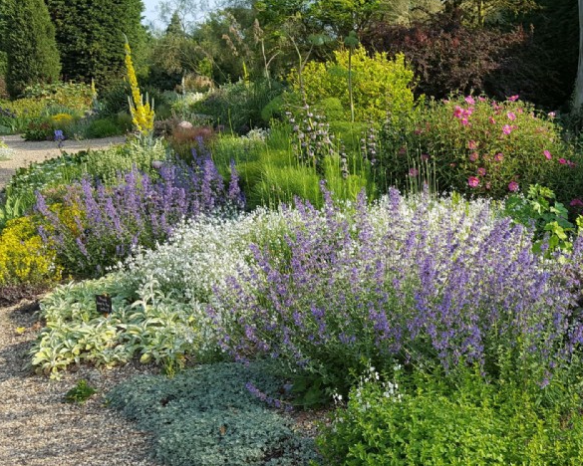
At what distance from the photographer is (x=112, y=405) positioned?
360 cm

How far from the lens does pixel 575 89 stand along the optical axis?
9.96m

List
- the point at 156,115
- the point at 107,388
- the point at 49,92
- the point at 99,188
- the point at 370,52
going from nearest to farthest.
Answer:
the point at 107,388, the point at 99,188, the point at 370,52, the point at 156,115, the point at 49,92

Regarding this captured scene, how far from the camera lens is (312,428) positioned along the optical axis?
308 centimetres

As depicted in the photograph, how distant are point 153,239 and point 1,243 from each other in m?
1.34

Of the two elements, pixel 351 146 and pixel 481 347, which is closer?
pixel 481 347

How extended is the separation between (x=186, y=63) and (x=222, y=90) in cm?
723

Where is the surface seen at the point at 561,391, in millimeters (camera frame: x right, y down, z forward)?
(1150, 675, 2788)

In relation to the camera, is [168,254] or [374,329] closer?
[374,329]

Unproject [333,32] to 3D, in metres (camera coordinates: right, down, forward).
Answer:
(1.45, -6.94, 21.85)

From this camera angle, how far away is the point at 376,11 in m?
19.8

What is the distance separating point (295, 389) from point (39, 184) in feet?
20.7

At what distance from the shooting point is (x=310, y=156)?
6679 mm

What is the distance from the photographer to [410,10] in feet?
53.7

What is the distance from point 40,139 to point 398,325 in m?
15.5

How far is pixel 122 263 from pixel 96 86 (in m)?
21.0

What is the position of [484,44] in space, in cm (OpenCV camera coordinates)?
(323, -316, 1062)

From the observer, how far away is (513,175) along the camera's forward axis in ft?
20.7

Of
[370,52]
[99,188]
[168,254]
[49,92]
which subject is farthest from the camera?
[49,92]

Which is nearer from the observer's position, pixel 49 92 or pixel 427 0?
pixel 427 0

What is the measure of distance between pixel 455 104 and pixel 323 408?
14.6ft

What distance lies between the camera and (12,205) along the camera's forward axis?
7468 millimetres

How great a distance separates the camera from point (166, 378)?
3717 mm
